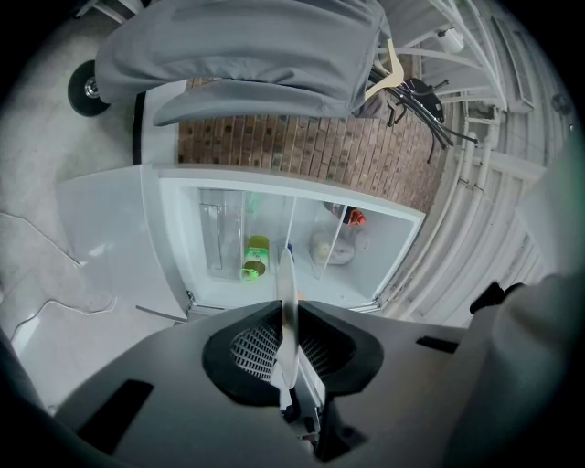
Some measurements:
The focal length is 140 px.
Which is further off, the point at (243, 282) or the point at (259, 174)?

That would be the point at (243, 282).

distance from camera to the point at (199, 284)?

About 427 millimeters.

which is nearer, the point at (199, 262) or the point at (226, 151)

The point at (199, 262) is closer.

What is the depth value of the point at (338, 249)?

It's about 708 millimeters away.

